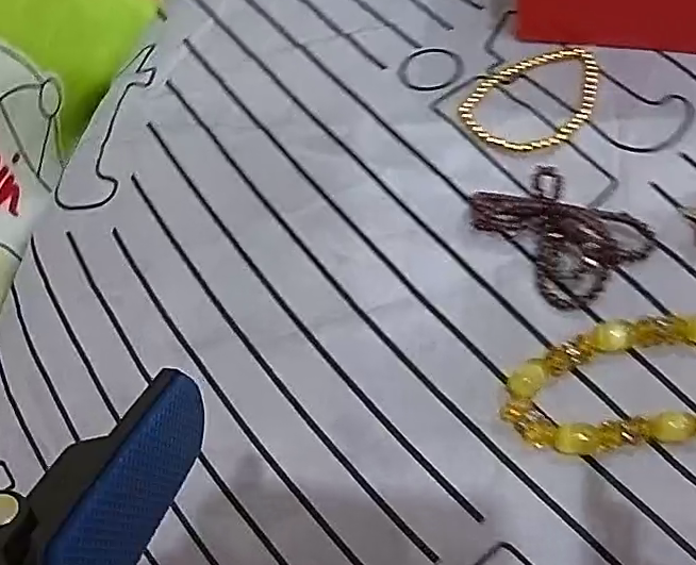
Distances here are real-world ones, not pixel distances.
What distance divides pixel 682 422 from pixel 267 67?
0.22 m

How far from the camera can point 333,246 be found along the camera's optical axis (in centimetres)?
23.8

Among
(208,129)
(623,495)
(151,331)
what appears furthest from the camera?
(208,129)

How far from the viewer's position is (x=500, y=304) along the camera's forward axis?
217 millimetres

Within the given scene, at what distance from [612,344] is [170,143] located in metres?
0.19

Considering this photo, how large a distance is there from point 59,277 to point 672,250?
0.784 ft

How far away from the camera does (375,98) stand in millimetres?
263

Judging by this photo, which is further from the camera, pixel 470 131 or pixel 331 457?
pixel 470 131

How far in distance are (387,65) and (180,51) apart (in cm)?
10.5

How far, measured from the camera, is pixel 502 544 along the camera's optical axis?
0.18 metres

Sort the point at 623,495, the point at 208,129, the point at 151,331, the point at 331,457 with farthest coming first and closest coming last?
the point at 208,129 > the point at 151,331 > the point at 331,457 > the point at 623,495

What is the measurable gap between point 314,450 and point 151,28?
0.771 ft

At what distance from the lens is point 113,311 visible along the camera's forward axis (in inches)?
9.58

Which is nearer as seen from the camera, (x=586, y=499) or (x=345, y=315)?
(x=586, y=499)

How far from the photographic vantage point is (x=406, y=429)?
0.678ft

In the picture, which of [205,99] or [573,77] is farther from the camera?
[205,99]

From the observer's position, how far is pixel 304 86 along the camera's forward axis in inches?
10.74

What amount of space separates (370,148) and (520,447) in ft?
0.42

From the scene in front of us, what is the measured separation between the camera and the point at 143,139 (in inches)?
10.84

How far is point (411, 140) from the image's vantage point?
0.823 ft

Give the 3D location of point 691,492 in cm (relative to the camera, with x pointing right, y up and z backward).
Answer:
(10.2, -6.9, -17.7)

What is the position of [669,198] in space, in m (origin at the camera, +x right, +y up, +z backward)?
(0.118, 0.029, -0.219)

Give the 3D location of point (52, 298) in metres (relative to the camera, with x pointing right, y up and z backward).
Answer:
(-0.122, -0.010, -0.251)
